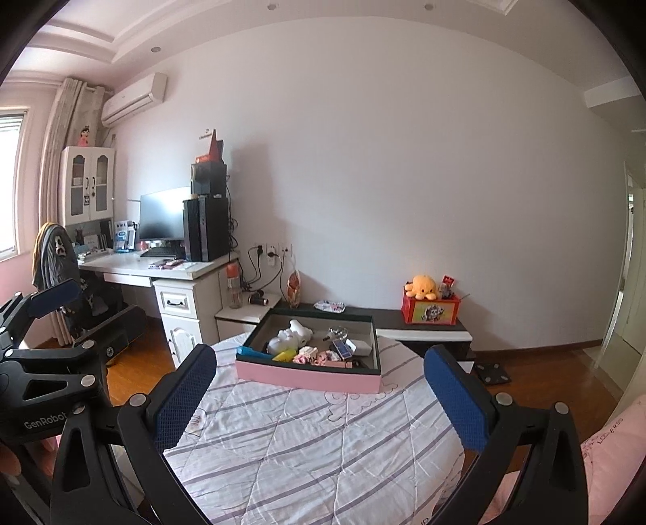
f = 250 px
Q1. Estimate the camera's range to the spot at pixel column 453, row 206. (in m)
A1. 1.343 meters.

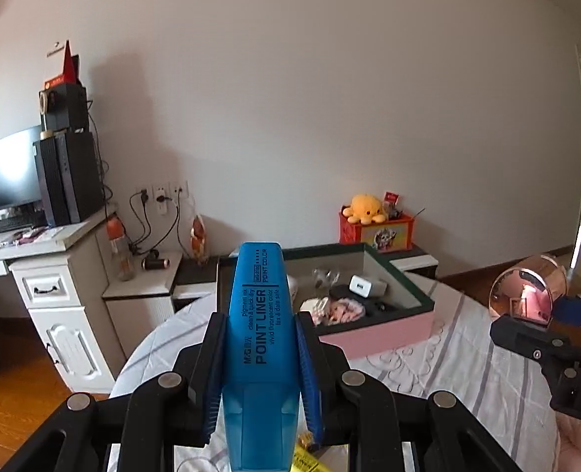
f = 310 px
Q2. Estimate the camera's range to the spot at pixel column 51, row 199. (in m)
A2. 0.913 meters.

